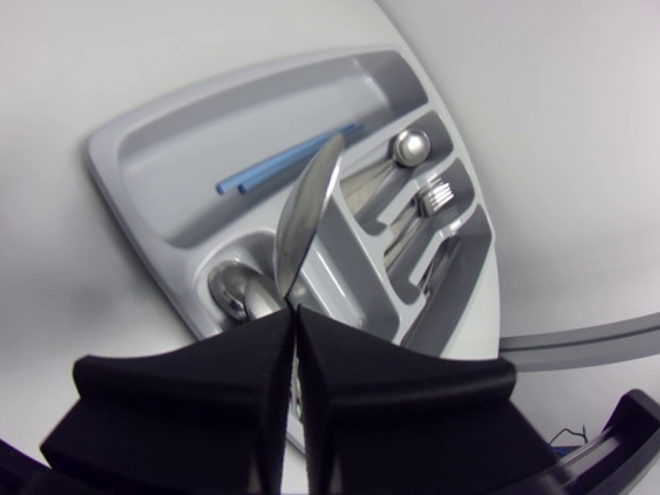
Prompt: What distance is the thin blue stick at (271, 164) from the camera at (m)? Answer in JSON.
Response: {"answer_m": 0.225}

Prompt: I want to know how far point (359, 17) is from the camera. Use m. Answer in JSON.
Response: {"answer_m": 0.403}

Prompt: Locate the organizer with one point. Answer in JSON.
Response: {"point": [147, 151]}

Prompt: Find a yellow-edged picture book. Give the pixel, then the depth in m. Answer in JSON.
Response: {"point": null, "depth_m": null}

